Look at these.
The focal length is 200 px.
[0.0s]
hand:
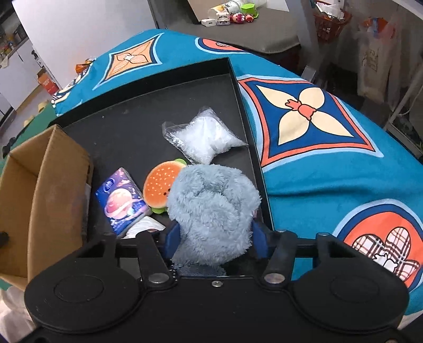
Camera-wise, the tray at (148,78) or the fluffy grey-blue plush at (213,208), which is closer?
the fluffy grey-blue plush

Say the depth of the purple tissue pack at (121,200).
19.8 cm

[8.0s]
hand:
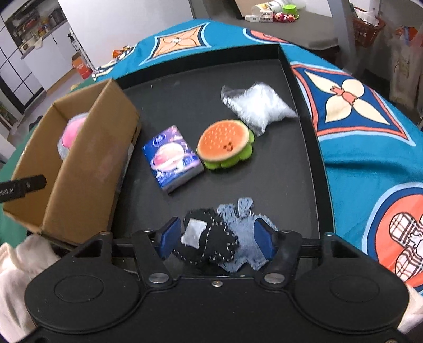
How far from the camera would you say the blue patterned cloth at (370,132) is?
19.7 cm

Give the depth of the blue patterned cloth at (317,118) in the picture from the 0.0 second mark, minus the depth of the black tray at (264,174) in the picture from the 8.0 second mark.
3.4 cm

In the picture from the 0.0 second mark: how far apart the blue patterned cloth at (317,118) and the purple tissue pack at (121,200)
26.4 cm

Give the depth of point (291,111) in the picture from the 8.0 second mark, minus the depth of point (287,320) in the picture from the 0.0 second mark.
17.5 cm

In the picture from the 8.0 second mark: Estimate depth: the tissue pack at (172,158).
20.7 cm

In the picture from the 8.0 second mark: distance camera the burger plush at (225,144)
19.4 cm

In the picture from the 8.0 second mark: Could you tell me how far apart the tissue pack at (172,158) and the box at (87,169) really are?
9.2 cm

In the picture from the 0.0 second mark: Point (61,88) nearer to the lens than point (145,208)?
no

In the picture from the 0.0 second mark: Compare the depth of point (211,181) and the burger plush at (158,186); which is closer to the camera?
point (211,181)

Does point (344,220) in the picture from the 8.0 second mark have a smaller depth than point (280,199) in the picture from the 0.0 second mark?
yes

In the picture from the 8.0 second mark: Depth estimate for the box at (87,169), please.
16.7 cm

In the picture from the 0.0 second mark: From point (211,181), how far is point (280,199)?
10.2 cm

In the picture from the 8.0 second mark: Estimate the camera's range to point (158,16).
107.8 cm

